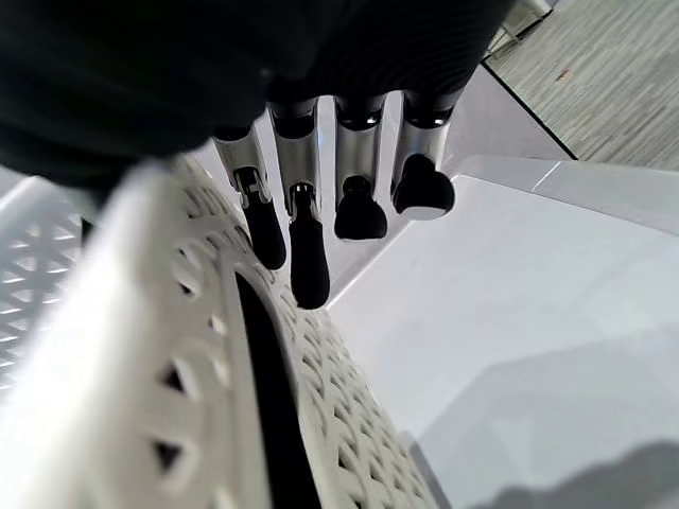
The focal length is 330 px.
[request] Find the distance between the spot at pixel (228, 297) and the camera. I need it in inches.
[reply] Approx. 3.7 inches.
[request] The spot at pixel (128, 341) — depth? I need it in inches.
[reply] Approx. 2.5 inches.
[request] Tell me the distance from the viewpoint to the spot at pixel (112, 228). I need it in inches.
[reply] Approx. 2.9 inches.
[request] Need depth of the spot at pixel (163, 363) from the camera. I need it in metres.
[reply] Approx. 0.066 metres.
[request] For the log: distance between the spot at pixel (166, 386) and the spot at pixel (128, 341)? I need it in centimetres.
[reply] Approx. 1.1 centimetres.
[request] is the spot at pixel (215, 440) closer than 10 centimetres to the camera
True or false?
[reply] True.
